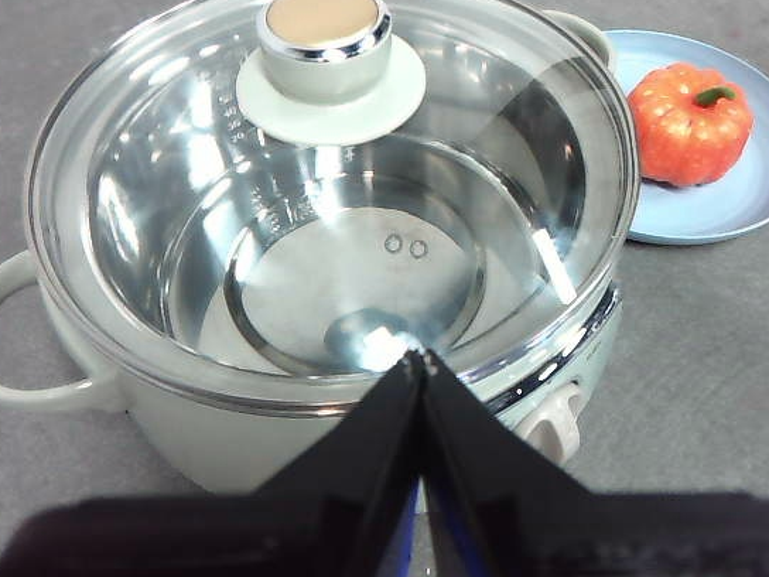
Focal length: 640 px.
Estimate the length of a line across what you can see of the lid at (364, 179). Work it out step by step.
Real size ≈ 23.4 cm
Edges: (35, 251), (629, 122)
Size in pixels = √((629 − 35)² + (251 − 122)²) = 608 px
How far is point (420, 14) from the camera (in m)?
0.315
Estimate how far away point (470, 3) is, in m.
0.313
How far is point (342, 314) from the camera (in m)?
0.336
